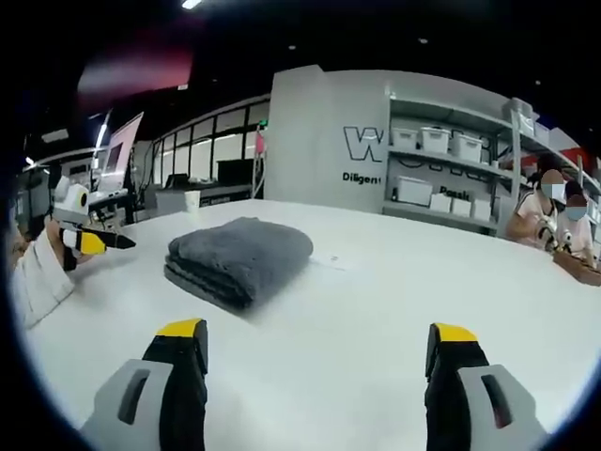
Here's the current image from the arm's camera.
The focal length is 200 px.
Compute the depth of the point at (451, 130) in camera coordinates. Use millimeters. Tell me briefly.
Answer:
Relative to the camera, the point at (451, 130) sits at a depth of 1805 mm.
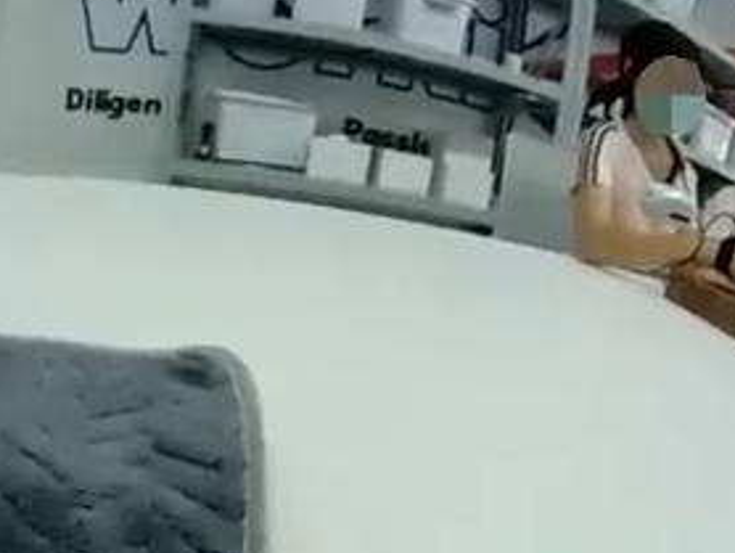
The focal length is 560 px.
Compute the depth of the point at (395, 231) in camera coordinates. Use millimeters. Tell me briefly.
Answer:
Relative to the camera, the point at (395, 231) sits at a depth of 843 mm.
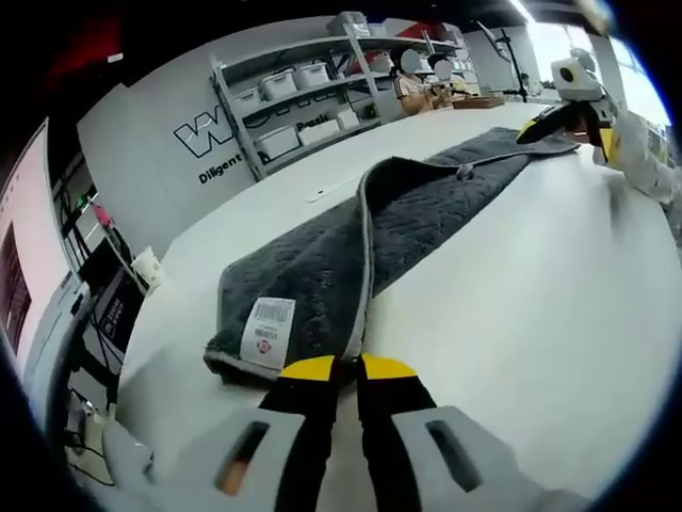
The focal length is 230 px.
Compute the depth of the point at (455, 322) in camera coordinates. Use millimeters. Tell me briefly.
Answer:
Relative to the camera, the point at (455, 322) sits at a depth of 127 mm.
